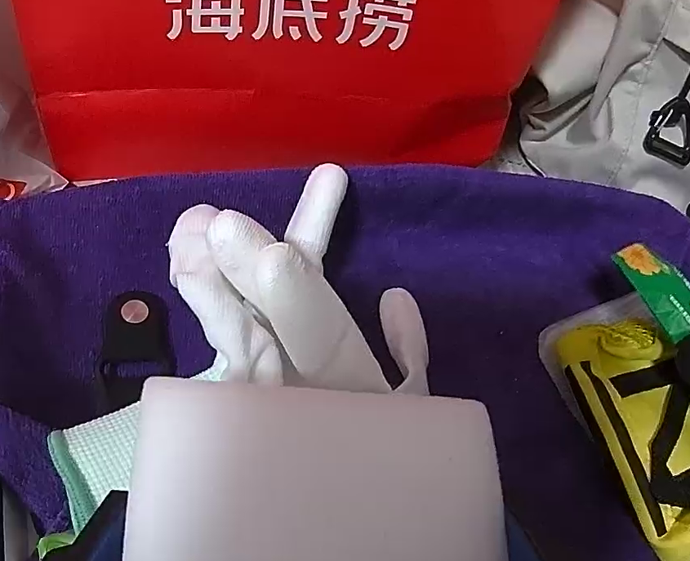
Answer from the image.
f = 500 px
Input: Tell me the distance from the viewpoint to the surface at [18, 20]. Round it. Tell me briefly.
Output: 15 cm or so.
Input: Which one is more distant from the lens: the surface at [42, 351] or the surface at [647, 141]? Tell me briefly.
Output: The surface at [647, 141] is the more distant one.
Input: How far from the camera would you say the surface at [599, 439] is? Round it. Tell me briefly.
Output: 17 cm or so.
Input: Distance of the surface at [168, 500] from the lens? Round it. Tell me briefly.
Output: It's roughly 8 cm from the lens.
Input: The surface at [17, 206] — depth? Round it. Tell me briefly.
Output: 16 cm from the camera.
Input: Give the depth of the surface at [92, 341] relative to the camera. Round it. Tell me briefly.
Output: The depth is 16 cm.
